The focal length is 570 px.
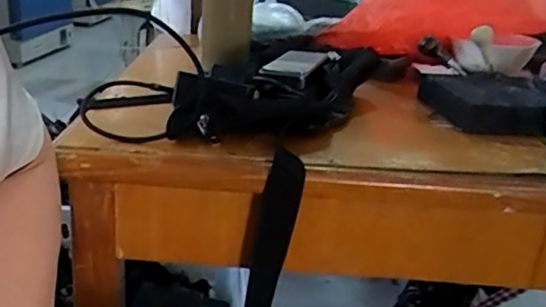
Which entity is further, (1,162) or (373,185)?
(373,185)

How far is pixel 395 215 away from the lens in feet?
1.656

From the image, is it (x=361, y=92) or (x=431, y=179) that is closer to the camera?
(x=431, y=179)

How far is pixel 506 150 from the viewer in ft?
1.794

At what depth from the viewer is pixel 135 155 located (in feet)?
1.581

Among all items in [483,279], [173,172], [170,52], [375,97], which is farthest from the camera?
[170,52]

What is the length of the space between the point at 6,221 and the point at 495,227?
396 millimetres

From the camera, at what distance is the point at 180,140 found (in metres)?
0.516

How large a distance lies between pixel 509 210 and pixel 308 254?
178 millimetres

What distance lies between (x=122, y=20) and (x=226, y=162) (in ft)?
6.676

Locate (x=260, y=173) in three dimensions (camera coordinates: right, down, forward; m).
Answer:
(-0.011, 0.017, 0.486)

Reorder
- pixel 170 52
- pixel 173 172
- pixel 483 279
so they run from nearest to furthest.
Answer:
pixel 173 172, pixel 483 279, pixel 170 52

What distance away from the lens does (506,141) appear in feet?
1.870

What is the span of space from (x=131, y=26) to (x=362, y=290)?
153.9cm

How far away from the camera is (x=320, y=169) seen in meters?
0.494

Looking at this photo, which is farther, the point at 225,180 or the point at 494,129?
the point at 494,129

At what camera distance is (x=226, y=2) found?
0.731 metres

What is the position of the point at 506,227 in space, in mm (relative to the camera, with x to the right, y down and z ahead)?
(201, 64, 511)

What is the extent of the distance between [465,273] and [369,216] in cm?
11.3

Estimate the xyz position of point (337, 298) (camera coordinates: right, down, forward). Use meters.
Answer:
(0.142, 0.321, 1.274)

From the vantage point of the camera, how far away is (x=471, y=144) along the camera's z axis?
55.6 cm

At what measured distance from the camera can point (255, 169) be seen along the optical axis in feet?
1.601

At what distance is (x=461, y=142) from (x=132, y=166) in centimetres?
31.5
